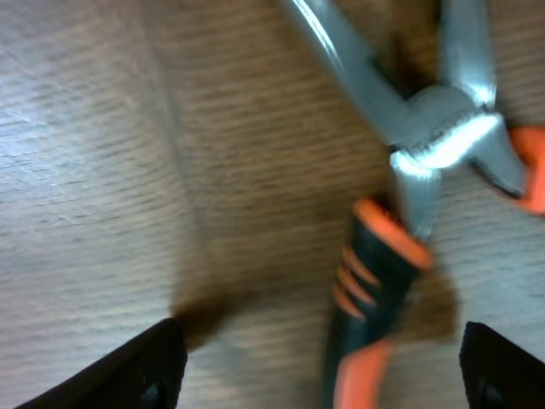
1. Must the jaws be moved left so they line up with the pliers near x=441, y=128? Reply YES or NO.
NO
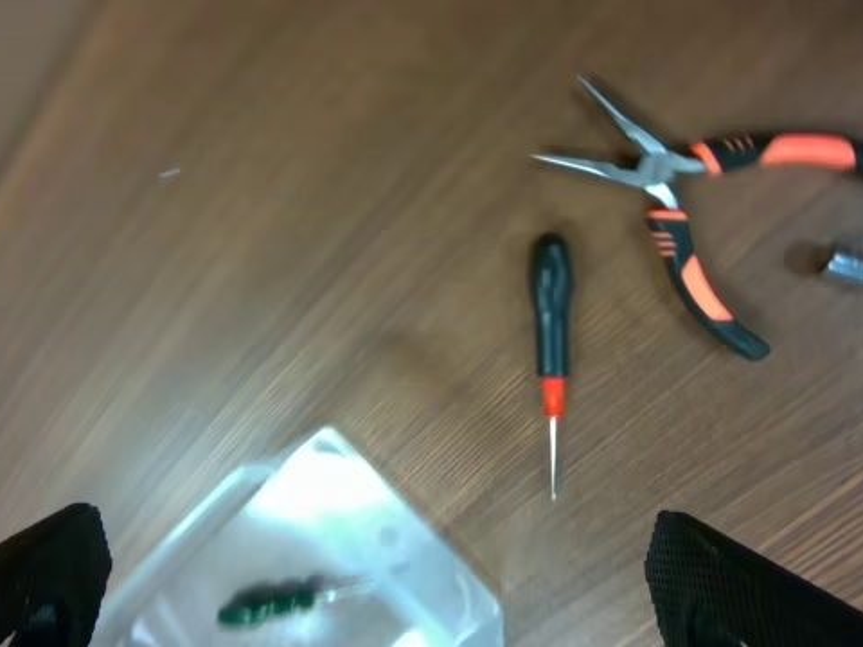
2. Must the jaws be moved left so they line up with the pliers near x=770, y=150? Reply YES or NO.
NO
